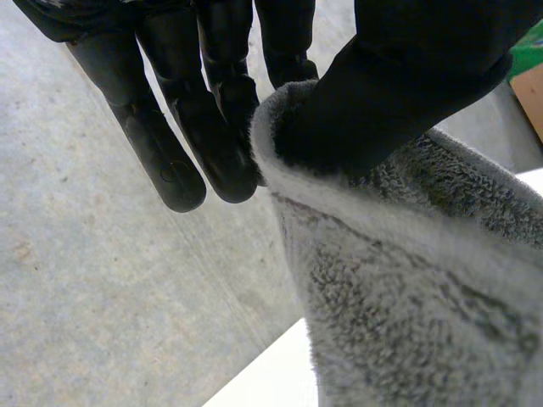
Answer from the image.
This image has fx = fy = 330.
What's the z-distance of pixel (102, 303) from the camera? No need to be exact.
59 cm.
How much distance separates the camera from pixel (235, 316)? No need to be exact.
67 cm.
What's the distance to pixel (94, 252) from the camera position? No need to be exact.
60 cm.
Could you tell me how far apart pixel (19, 177) and pixel (20, 236) really are? No need to be exact.
10 cm.
